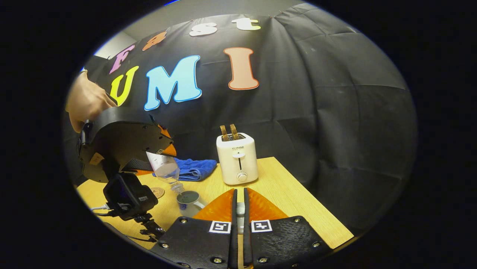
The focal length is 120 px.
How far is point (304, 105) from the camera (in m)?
0.487
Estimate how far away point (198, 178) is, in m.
0.411
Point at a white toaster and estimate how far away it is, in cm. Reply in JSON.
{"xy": [236, 150], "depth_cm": 34.6}
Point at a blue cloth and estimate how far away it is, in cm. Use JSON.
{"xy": [196, 169], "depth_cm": 42.0}
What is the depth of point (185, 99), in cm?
51.0
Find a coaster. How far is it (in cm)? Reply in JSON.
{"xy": [158, 191], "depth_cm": 30.9}
